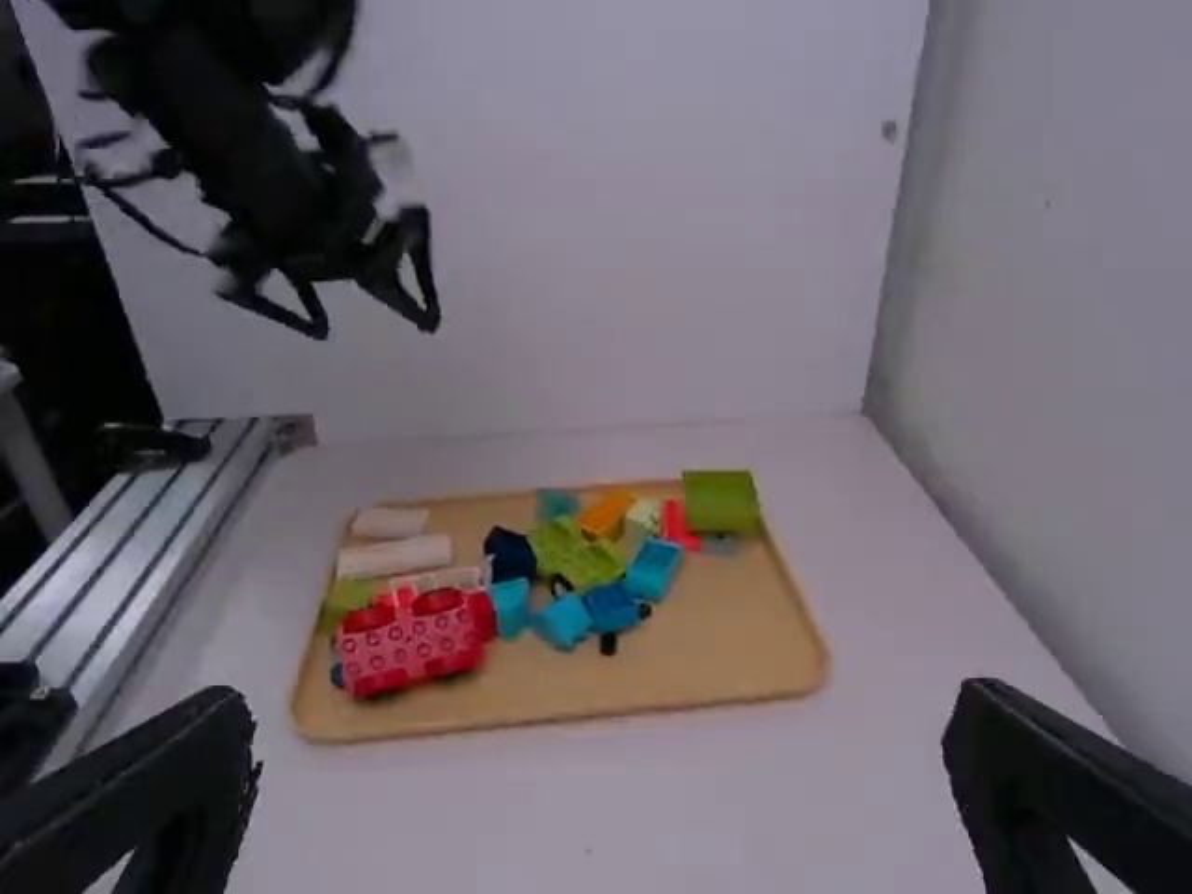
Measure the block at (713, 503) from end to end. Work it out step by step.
True span ≈ 6.2 cm
Opposite edges: (686, 503), (758, 503)
Span in pixels = 758 − 686 = 72 px
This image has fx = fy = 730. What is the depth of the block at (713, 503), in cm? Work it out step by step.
Depth = focal length × true span ÷ span in pixels = 730 × 6.2 ÷ 72 = 62.9 cm
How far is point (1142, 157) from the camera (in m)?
0.457
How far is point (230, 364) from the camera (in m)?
0.772
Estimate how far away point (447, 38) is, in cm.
63.0
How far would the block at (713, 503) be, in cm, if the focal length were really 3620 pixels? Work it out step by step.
Depth = focal length × true span ÷ span in pixels = 3620 × 6.2 ÷ 72 = 311.7 cm
